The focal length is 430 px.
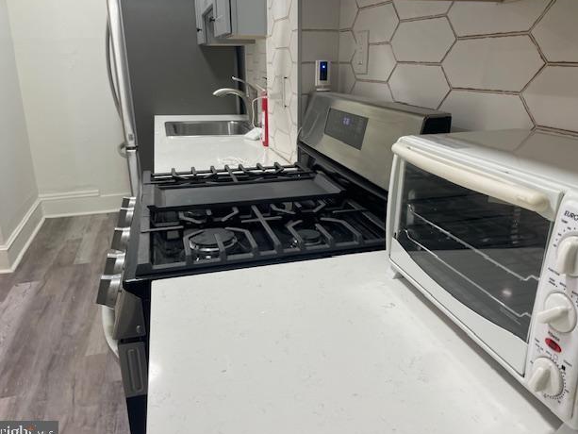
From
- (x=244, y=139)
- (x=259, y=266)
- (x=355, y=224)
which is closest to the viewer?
(x=259, y=266)

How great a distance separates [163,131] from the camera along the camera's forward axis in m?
2.42

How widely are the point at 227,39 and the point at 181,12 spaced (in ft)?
2.28

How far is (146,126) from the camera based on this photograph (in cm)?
283

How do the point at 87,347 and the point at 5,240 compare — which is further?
the point at 5,240

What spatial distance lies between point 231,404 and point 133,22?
9.00 ft

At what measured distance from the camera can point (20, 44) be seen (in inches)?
119

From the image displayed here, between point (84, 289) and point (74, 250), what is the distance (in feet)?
1.91

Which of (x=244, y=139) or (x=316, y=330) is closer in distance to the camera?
(x=316, y=330)

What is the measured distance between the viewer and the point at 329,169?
49.6 inches

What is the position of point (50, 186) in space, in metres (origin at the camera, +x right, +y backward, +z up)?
(-1.84, -3.32, 0.24)

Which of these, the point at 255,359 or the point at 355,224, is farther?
the point at 355,224

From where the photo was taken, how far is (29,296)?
2.20 meters

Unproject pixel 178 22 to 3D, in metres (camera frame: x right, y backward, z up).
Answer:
(-0.70, -2.75, 1.24)

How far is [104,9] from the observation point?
3.06 m

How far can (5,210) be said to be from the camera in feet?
8.36

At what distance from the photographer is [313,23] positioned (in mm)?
1419

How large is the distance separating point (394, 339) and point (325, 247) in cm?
28

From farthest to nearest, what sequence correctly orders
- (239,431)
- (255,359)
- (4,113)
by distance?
(4,113)
(255,359)
(239,431)

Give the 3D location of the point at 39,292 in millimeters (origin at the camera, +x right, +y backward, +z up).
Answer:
(-1300, -2235, -395)

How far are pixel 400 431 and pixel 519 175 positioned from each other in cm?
31

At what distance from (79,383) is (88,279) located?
88cm

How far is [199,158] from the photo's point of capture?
178 centimetres
